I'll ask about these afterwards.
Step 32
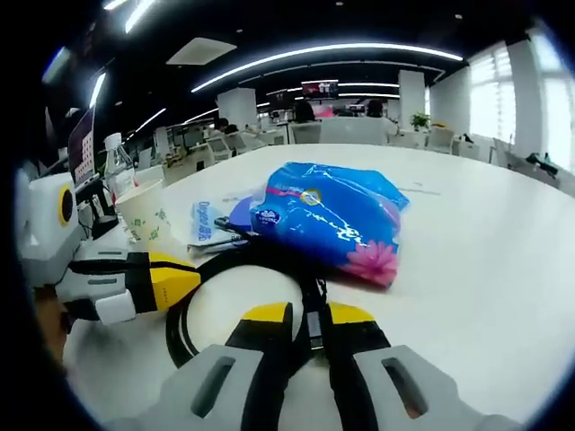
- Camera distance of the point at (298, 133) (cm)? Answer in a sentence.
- That's 205.0 centimeters.
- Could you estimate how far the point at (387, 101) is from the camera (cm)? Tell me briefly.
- 449.1 centimeters or so.
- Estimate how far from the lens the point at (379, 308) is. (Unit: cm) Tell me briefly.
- Looks like 12.0 centimeters.
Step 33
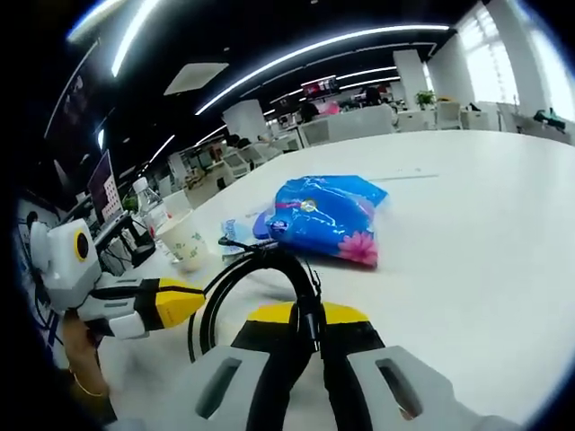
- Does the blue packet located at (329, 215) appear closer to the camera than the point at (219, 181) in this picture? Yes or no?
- yes
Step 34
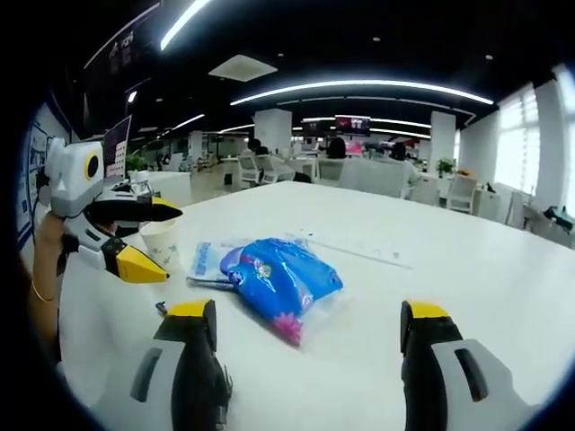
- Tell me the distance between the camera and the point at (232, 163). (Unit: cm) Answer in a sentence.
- The depth is 452.1 centimeters.
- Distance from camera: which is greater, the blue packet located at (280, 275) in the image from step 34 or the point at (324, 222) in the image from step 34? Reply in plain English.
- Looks like the point at (324, 222) in the image from step 34.
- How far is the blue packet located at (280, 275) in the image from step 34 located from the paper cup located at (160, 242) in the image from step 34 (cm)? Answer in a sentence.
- It comes to 21.1 centimeters.
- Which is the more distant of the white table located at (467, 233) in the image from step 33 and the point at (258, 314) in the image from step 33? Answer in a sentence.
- The white table located at (467, 233) in the image from step 33 lies farther out.
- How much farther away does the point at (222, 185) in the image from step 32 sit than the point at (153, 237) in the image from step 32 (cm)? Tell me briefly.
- Approximately 23.8 centimeters.
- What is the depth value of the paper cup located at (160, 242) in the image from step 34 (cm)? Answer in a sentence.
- I'd say 24.2 centimeters.
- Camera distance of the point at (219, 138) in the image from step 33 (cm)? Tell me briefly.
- Somewhere near 512.8 centimeters.
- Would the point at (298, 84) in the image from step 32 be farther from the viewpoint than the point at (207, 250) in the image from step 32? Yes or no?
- yes
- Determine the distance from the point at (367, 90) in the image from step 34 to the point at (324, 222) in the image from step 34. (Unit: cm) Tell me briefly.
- Just about 507.5 centimeters.
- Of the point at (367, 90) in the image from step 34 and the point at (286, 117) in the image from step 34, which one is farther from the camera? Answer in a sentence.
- The point at (286, 117) in the image from step 34 is the farther one.
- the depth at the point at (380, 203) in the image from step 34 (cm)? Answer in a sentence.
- It's 74.5 centimeters away.
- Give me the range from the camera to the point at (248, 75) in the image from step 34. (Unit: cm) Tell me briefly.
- 295.5 centimeters, roughly.
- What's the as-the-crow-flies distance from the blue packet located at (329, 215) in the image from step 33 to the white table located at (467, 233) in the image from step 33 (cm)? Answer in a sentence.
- They're about 16.6 centimeters apart.
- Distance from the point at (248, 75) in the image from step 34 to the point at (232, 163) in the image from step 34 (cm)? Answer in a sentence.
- My estimate is 228.7 centimeters.
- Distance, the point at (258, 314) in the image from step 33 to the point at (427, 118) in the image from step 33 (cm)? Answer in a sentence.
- They're about 309.6 centimeters apart.
